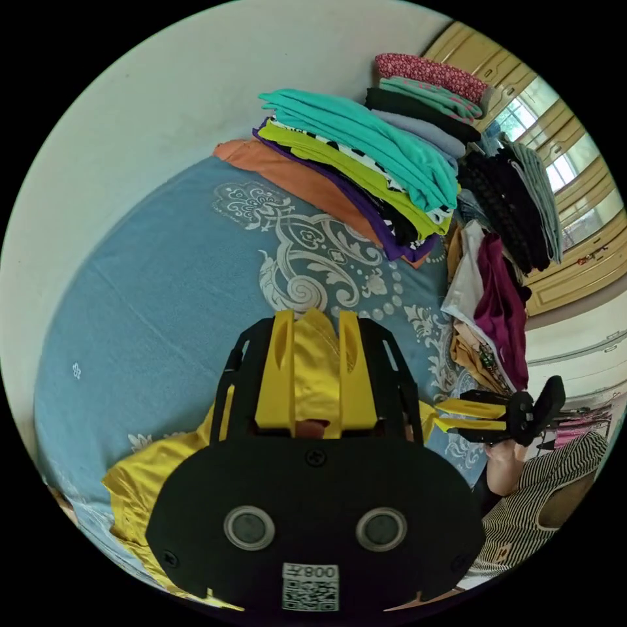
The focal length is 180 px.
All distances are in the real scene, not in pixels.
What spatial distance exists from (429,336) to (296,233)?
1.091 feet

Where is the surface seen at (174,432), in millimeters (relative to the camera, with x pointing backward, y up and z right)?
(-183, -161, -202)

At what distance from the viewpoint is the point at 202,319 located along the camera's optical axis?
9.21 inches

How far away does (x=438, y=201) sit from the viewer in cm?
20.2

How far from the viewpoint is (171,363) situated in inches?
8.10

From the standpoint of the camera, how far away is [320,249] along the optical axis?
0.318 metres

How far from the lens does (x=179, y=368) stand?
0.209 metres

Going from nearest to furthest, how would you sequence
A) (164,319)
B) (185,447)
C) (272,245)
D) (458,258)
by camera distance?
(185,447)
(164,319)
(272,245)
(458,258)

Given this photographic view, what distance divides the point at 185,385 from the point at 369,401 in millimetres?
252

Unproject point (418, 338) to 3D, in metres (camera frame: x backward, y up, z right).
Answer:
(-0.333, -0.039, 0.203)

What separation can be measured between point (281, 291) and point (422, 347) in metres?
0.289

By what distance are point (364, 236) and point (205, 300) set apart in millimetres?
319

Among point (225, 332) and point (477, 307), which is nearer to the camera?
point (225, 332)

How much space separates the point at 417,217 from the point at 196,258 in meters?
0.357

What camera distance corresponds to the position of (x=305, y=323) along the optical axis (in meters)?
0.260

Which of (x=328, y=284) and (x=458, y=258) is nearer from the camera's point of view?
(x=328, y=284)

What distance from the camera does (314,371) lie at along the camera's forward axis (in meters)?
0.247

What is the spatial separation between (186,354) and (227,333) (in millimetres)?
68

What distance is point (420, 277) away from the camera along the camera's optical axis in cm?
37.4

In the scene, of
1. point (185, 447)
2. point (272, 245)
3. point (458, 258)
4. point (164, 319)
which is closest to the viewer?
point (185, 447)

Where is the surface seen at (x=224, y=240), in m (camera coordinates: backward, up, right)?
(-0.269, 0.131, -0.154)

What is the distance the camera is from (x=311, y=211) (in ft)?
1.095

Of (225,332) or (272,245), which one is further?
(272,245)
